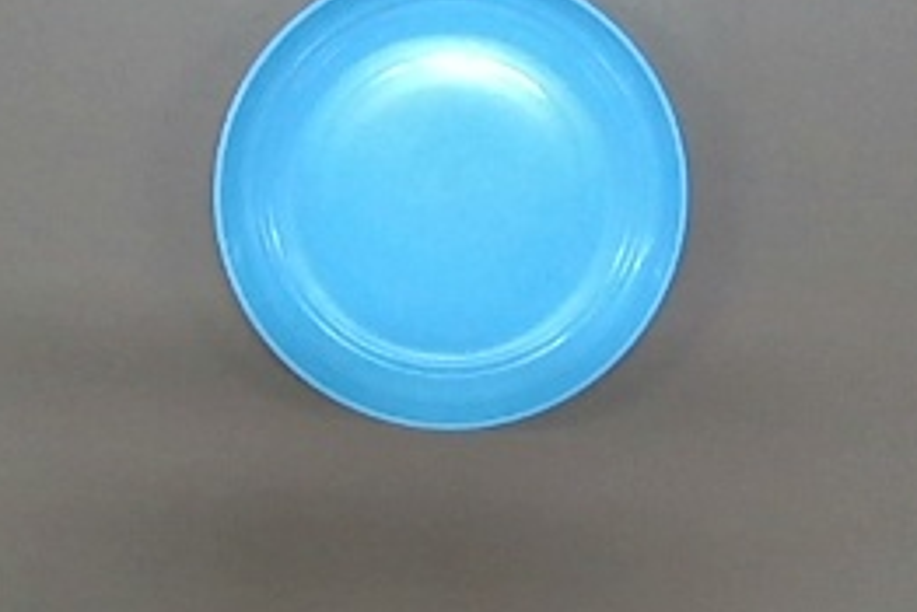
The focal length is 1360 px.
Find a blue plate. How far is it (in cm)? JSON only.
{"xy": [453, 173], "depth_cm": 57.9}
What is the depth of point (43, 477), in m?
0.60
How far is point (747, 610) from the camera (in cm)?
61.5
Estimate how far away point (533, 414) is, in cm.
60.1
